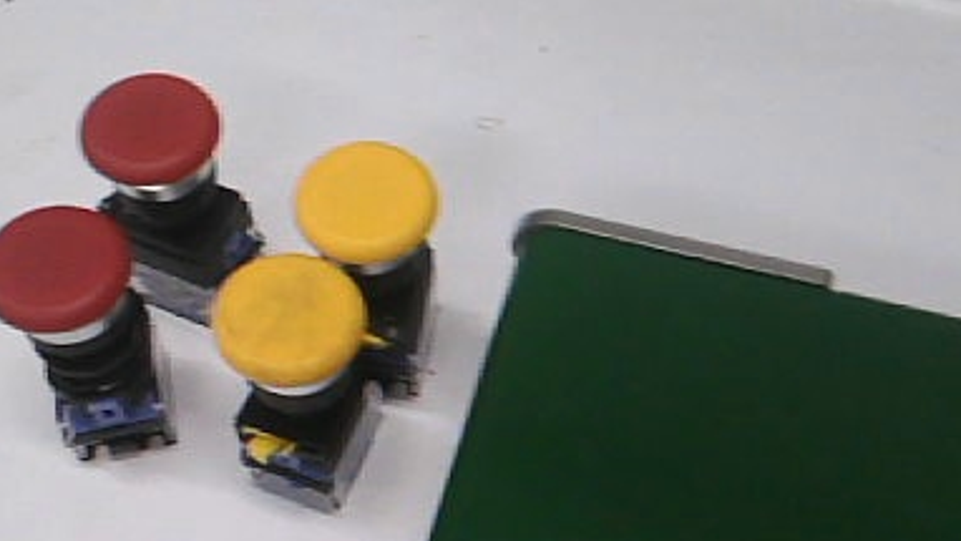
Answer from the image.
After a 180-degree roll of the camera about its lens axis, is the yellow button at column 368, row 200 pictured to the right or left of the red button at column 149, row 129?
left
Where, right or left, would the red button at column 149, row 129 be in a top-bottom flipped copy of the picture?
left
